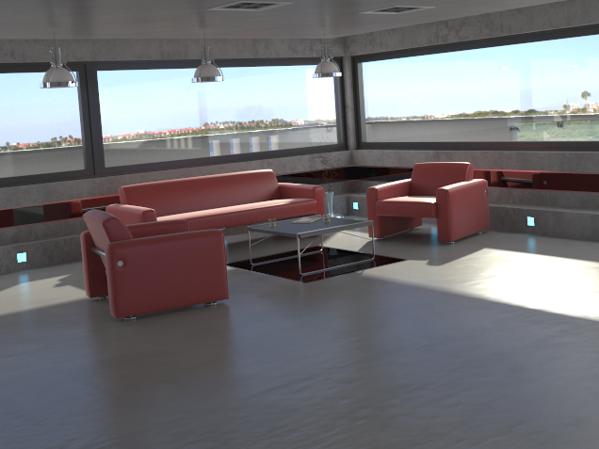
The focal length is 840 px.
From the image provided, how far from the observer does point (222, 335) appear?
6.52 m

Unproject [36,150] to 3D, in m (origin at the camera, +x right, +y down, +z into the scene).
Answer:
(-3.27, -0.93, 10.47)

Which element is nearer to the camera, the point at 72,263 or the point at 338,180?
the point at 72,263

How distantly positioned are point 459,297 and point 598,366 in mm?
2067

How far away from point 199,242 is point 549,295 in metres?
3.04

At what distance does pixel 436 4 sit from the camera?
8.10 metres

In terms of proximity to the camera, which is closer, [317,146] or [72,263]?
[72,263]

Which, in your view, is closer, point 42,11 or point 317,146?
point 42,11

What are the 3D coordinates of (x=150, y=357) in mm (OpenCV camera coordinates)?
(-1067, 947, 6089)

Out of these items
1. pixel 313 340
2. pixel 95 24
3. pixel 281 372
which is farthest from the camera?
pixel 95 24

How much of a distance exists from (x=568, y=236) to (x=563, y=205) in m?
0.59

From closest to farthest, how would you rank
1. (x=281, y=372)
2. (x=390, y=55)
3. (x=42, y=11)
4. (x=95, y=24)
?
(x=281, y=372), (x=42, y=11), (x=95, y=24), (x=390, y=55)

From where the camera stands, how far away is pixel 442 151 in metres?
11.7

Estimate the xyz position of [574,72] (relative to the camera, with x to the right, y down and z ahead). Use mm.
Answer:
(3331, -1837, 9945)

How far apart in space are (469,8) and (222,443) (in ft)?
19.5

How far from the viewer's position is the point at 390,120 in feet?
41.7

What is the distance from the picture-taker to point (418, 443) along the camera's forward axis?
425cm

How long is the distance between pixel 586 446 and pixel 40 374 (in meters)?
3.65

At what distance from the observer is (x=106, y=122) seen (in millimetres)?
10979

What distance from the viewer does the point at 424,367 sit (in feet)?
17.8

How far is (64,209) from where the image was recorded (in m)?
10.6

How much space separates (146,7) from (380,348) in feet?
11.4

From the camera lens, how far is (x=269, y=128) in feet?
41.0
